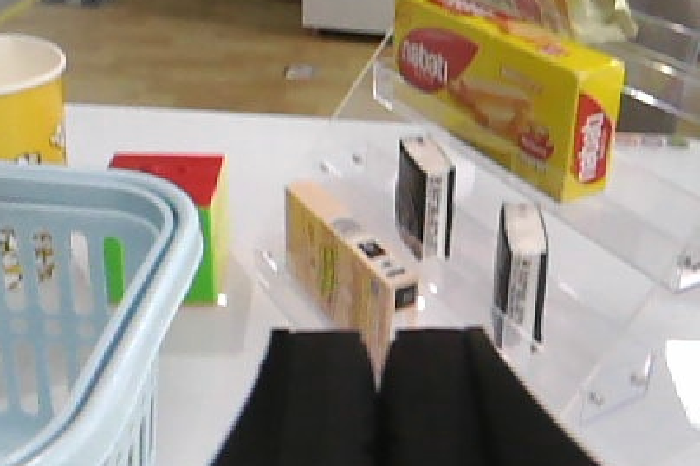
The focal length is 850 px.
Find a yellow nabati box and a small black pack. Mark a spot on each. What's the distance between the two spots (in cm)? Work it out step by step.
Yellow nabati box: at (506, 90), depth ≈ 53.8 cm
Small black pack: at (425, 196), depth ≈ 55.9 cm
Difference in the image plane ≈ 8.4 cm
Depth difference = 55.9 - 53.8 = 2.1 cm
Total distance = sqrt(difference in the image plane^2 + depth difference^2) = sqrt(8.4^2 + 2.1^2) = 8.7 cm
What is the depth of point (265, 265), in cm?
69.2
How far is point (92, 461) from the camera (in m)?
0.30
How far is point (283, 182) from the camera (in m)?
0.83
